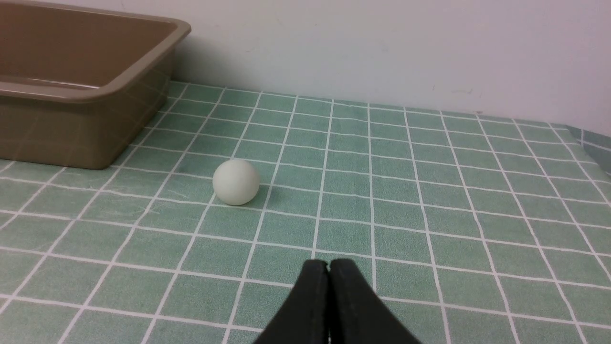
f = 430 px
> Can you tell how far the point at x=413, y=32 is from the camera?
21.2 inches
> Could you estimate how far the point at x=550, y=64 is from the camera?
21.9 inches
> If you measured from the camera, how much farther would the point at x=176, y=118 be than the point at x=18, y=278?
7.9 inches
